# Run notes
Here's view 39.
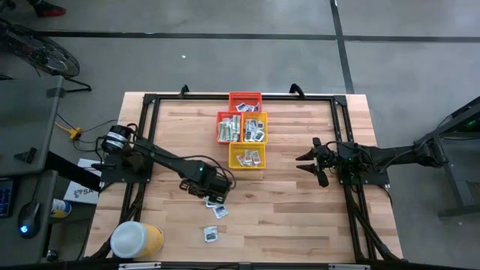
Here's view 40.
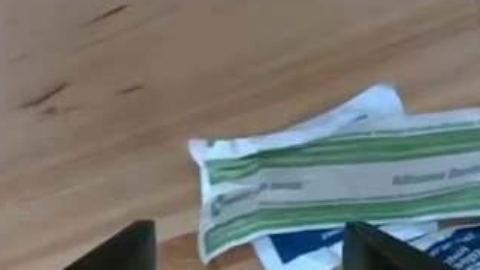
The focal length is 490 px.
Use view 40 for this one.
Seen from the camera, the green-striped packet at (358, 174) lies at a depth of 13.6 centimetres.
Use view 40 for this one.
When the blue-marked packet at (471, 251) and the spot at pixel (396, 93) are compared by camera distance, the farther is the blue-marked packet at (471, 251).
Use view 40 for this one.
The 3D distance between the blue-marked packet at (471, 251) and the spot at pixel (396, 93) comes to 5.9 centimetres.
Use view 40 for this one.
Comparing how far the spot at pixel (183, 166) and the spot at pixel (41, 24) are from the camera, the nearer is the spot at pixel (41, 24).
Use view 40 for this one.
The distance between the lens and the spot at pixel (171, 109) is 12.3 centimetres.
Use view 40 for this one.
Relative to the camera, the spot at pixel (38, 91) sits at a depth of 11.7 centimetres.
